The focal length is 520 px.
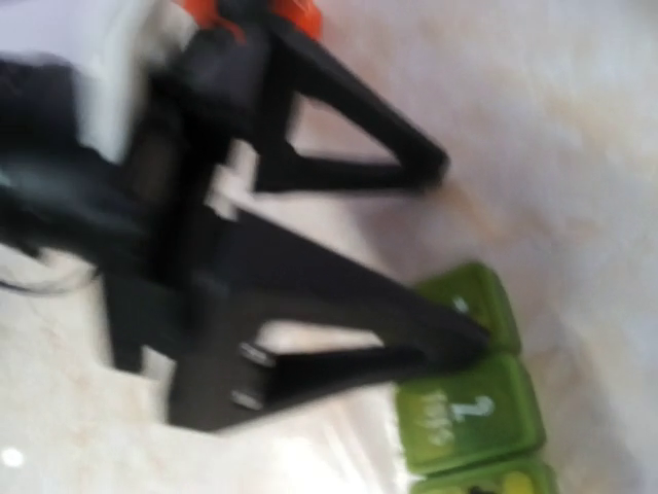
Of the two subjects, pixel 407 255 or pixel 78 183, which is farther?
pixel 407 255

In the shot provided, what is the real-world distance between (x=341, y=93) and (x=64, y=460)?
28.5cm

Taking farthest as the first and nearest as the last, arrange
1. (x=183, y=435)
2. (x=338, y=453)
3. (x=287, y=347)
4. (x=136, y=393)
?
(x=136, y=393) > (x=183, y=435) > (x=287, y=347) > (x=338, y=453)

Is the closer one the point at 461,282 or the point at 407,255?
the point at 461,282

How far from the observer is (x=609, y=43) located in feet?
0.571

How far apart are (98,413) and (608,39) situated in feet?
1.062

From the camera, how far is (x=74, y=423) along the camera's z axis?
30.7 cm

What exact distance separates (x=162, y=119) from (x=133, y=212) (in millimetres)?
34

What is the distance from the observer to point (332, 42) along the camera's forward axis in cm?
27.6

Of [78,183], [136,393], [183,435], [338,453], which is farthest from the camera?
[136,393]

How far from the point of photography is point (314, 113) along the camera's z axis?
265 millimetres

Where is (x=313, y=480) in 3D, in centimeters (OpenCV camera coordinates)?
(-0.4, 8.9, 19.1)

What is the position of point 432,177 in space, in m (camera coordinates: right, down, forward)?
(0.042, -0.027, 0.199)

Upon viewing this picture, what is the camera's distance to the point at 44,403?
1.118 feet

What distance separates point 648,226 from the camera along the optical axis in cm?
14.8

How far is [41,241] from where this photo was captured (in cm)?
13.4

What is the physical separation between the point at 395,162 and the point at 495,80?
5.4 centimetres

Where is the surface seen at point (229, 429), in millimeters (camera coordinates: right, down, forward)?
(-26, 49, 137)

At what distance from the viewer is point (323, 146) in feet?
0.824

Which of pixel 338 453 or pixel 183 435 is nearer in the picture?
pixel 338 453

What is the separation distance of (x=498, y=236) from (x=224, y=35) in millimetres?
115

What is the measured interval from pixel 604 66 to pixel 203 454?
0.234 metres

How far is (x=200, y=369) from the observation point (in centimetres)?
11.5
